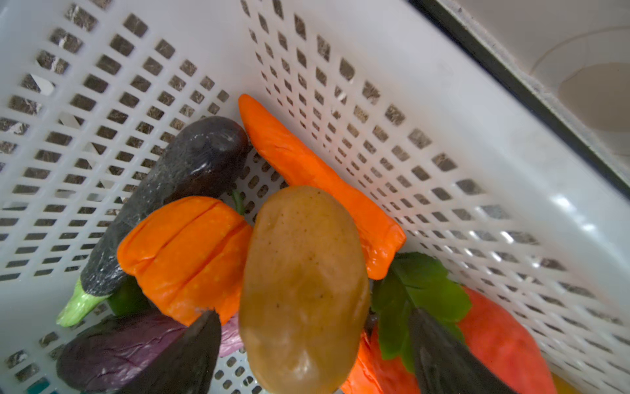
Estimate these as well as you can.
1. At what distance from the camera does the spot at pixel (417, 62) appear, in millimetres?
56 millimetres.
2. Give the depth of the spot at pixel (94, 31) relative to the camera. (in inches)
3.5 inches.
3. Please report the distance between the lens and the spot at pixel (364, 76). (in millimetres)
69 millimetres.
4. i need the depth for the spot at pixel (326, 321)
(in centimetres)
8.3 centimetres.
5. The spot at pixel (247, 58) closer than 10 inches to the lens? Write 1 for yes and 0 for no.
1
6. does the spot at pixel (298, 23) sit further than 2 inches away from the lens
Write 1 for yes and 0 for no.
1
